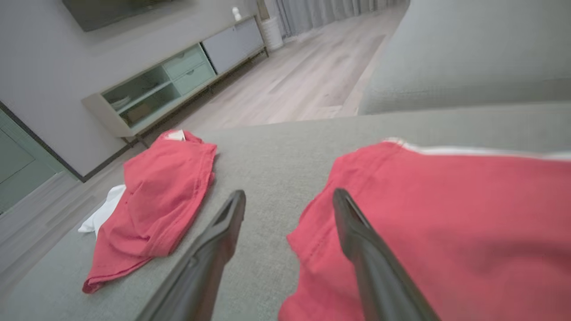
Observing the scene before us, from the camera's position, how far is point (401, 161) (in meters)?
0.15

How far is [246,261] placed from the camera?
0.18 metres

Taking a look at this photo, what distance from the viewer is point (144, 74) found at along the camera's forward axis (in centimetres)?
186.5

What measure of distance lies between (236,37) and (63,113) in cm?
169.6

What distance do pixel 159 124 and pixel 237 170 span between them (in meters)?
2.37

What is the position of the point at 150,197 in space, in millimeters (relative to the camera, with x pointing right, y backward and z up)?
(-159, -256, -23)

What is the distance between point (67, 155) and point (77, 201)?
374mm

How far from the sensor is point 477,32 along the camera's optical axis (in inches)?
15.91

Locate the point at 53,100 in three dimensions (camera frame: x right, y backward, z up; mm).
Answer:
(-1647, -1483, 551)

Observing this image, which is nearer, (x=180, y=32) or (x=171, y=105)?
(x=171, y=105)

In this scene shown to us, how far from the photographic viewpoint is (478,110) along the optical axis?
9.46 inches

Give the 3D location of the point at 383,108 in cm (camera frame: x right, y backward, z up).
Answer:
(19.4, -43.6, 13.9)

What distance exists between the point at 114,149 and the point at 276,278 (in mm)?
2230

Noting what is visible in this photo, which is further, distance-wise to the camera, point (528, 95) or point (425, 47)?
point (425, 47)

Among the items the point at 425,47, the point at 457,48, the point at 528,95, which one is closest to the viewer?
the point at 528,95

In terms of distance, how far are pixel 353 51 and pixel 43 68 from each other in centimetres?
226.2

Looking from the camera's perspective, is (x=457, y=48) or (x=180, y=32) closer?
(x=457, y=48)

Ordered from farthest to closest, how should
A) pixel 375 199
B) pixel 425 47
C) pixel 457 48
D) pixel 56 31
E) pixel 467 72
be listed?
pixel 56 31
pixel 425 47
pixel 457 48
pixel 467 72
pixel 375 199

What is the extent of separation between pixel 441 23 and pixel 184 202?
0.69 metres

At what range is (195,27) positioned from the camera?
7.527 feet

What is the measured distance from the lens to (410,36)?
540 mm

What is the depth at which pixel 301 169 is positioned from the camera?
253mm

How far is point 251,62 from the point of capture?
9.710ft
